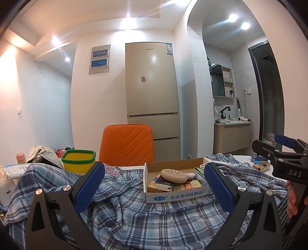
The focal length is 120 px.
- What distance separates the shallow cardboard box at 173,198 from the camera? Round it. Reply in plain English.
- In this image, the depth of the shallow cardboard box at 173,198 is roughly 10 in.
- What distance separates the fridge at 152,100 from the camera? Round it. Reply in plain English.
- In this image, the depth of the fridge at 152,100 is roughly 45 in.
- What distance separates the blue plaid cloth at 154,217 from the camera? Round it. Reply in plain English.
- In this image, the depth of the blue plaid cloth at 154,217 is roughly 8 in.
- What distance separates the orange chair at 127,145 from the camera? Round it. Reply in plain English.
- In this image, the depth of the orange chair at 127,145 is roughly 28 in.
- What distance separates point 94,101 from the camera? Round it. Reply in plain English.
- In this image, the depth of point 94,101 is roughly 60 in.
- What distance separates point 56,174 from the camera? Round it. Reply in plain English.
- In this image, the depth of point 56,174 is roughly 6 in.
